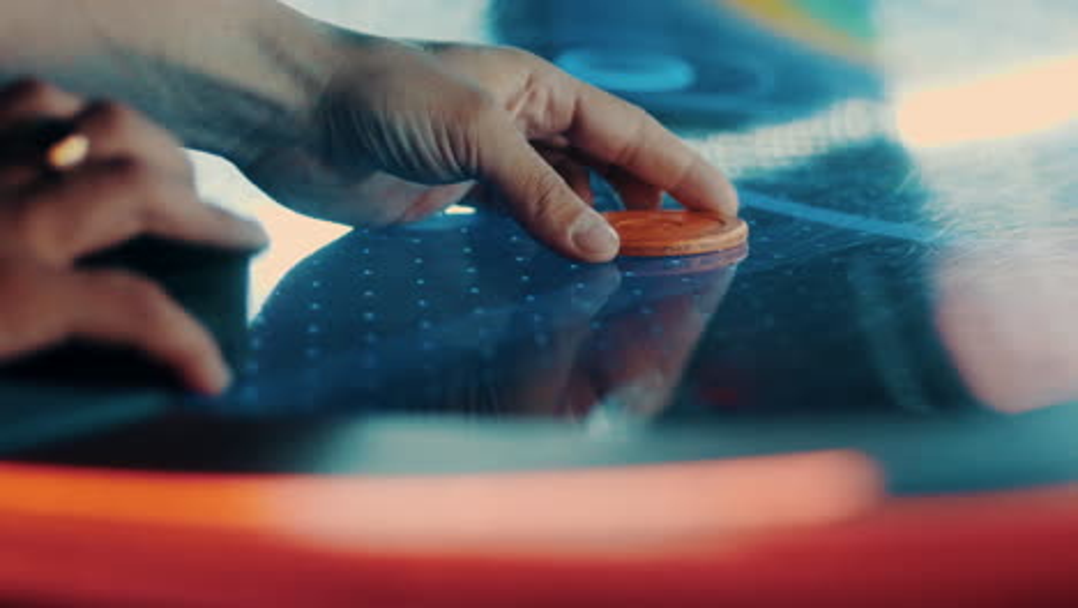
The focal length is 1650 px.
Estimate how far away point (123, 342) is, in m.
0.527
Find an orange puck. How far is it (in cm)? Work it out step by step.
Position in the image: (676, 233)
Edge pixels: (616, 231), (747, 233)
Size in the image = √((747 − 616)² + (233 − 231)²) = 131 px
Actual size ≈ 5.8 cm
Distance = focal length × actual size ÷ size in the image = 1650 × 5.8 ÷ 131 = 73.1 cm
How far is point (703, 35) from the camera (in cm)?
108.1
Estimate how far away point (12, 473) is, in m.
0.489
